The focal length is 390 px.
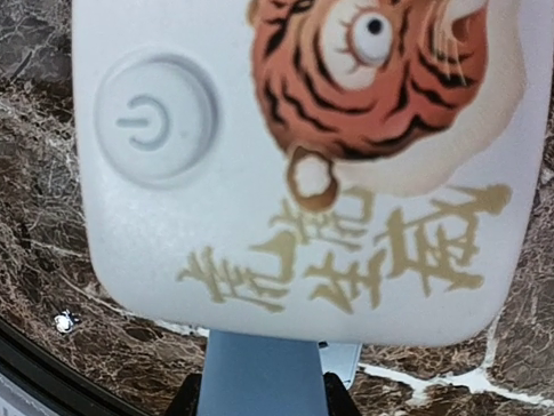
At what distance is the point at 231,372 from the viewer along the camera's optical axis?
76 mm

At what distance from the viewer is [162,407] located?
182mm

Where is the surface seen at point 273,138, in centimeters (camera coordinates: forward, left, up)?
(3.8, 0.0, 0.7)

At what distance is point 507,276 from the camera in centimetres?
4.1

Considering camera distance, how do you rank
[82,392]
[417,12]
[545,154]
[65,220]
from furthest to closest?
1. [82,392]
2. [65,220]
3. [545,154]
4. [417,12]

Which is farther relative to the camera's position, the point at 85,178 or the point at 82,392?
the point at 82,392

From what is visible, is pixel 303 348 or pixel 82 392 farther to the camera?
pixel 82 392

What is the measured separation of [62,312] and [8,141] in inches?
3.43

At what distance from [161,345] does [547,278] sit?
167 millimetres

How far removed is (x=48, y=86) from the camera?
131 mm

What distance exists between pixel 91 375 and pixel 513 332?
0.680ft

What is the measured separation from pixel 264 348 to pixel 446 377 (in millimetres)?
111

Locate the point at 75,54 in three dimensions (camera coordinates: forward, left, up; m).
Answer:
(0.039, 0.023, 0.018)

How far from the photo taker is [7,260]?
6.54 inches

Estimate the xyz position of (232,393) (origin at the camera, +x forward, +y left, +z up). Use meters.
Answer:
(0.071, 0.009, -0.037)

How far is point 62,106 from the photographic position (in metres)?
0.133

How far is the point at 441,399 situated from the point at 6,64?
0.242 m

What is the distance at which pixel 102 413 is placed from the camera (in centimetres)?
19.4

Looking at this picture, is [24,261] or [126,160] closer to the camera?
[126,160]

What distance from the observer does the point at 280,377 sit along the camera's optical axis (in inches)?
2.97

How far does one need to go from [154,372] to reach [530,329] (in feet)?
0.564

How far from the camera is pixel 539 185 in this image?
11.7 centimetres

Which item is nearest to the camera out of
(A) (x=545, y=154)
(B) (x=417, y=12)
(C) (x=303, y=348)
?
(B) (x=417, y=12)
